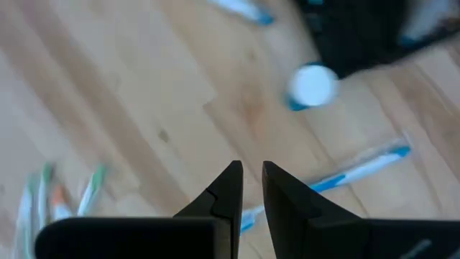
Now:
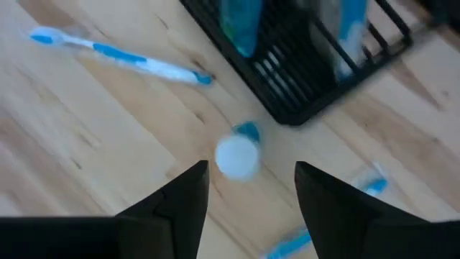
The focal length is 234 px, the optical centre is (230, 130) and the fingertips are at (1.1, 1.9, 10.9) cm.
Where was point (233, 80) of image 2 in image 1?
[291, 29]
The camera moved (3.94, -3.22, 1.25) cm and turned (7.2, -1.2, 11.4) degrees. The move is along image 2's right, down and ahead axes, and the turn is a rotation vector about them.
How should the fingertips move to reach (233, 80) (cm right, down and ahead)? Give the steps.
In image 1: (291, 29)
Lens distortion: small
Without the rotation = (291, 29) rotated by (-7.2, 1.2, -11.4) degrees = (276, 52)
Disparity in x = 276 - 233 = 43 px
Pixels from centre = 276 - 230 = 46 px
Depth = (focal length × move right - pixels from centre × move ahead) / disparity = (234 × 3.94 - 46 × 1.25) / 43 = (921.96 - 57.5) / 43 = 864.46 / 43 = 20.1 cm
Right of the camera = (x - centre x) × depth / focal length = (233 - 230) × 20.1 / 234 = 0.3 cm
Down from the camera = (y - centre y) × depth / focal length = (80 - 130) × 20.1 / 234 = -4.3 cm
From the fingertips = (right, down, depth) - fingertips = (0.3, -4.3, 20.1) - (1.1, 1.9, 10.9) = (-0.8, -6.2, 9.2) cm
Between the fingers? no
